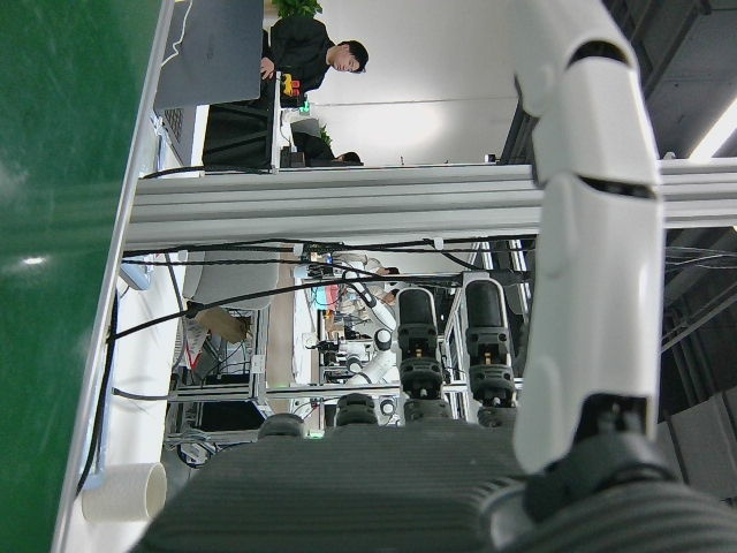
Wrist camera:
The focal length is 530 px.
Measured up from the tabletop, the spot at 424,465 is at 141 mm.
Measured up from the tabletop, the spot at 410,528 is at 136 mm.
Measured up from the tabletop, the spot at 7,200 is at 0 mm.
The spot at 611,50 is 175 mm above the tabletop.
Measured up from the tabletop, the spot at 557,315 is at 160 mm.
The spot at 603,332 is 164 mm above the tabletop.
